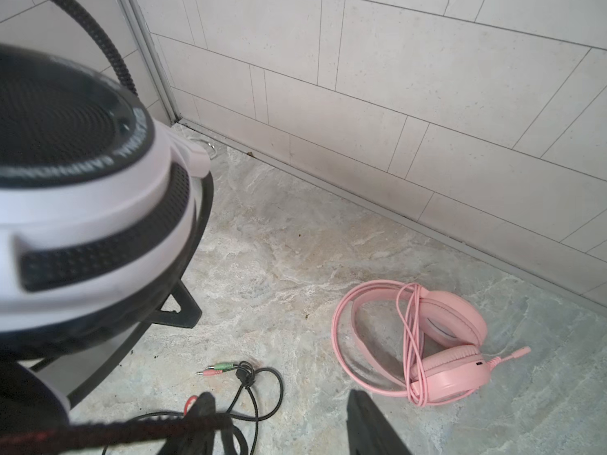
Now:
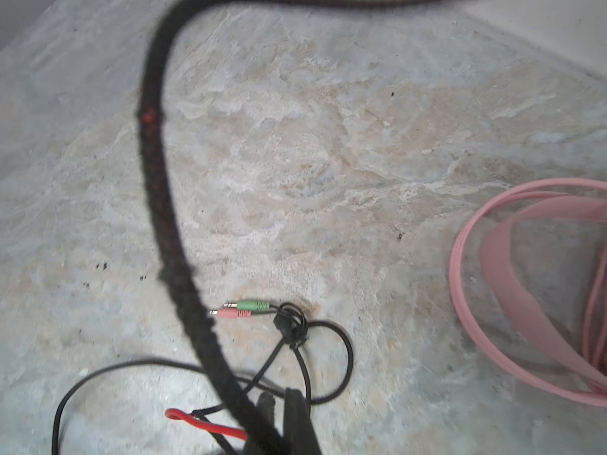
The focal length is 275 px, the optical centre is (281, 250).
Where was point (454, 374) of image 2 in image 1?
[339, 394]
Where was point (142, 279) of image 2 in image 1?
[155, 357]
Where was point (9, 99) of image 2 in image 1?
hidden
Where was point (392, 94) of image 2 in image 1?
[299, 235]
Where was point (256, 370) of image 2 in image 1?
[227, 407]
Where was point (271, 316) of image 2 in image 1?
[234, 371]
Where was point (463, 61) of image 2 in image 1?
[336, 215]
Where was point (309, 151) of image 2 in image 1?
[254, 270]
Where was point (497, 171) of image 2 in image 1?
[356, 274]
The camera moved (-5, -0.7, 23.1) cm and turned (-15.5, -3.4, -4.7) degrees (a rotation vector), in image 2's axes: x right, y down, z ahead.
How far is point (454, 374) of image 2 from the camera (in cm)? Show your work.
In image 1: (339, 394)
Lens distortion: small, but non-square pixels can throw off triangulation
Depth by eye ~ 25.3 cm
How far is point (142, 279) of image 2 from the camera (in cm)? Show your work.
In image 1: (155, 357)
Lens distortion: small, but non-square pixels can throw off triangulation
Depth by eye ~ 29.8 cm
